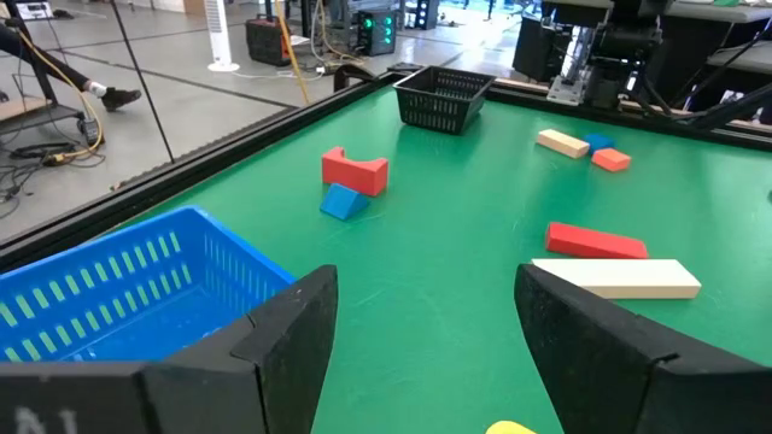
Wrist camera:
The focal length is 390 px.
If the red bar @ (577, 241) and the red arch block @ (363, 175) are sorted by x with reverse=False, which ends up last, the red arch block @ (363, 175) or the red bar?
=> The red bar
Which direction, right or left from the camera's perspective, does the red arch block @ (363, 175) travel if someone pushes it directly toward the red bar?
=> Right
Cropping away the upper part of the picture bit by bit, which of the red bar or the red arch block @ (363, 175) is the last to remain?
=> The red bar
